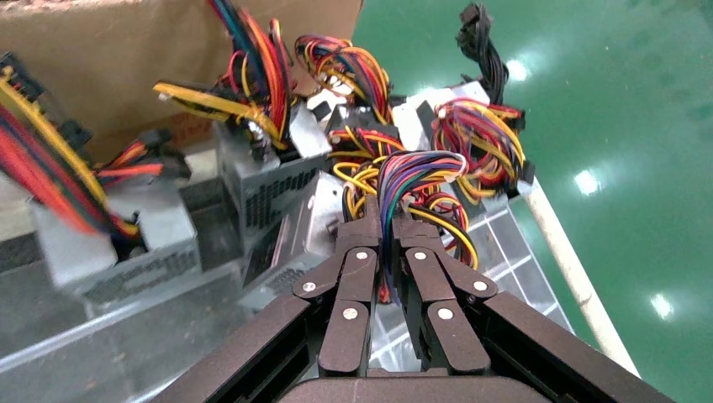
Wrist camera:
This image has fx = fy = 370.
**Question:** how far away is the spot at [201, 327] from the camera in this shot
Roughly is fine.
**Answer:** About 38 cm.

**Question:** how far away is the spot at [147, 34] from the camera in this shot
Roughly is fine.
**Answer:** About 30 cm.

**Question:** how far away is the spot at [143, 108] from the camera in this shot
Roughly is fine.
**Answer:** About 36 cm.

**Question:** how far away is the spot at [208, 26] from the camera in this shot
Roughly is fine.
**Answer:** About 32 cm.

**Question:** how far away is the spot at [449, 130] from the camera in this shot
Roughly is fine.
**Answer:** About 34 cm.

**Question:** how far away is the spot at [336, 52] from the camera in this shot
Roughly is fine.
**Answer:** About 30 cm.

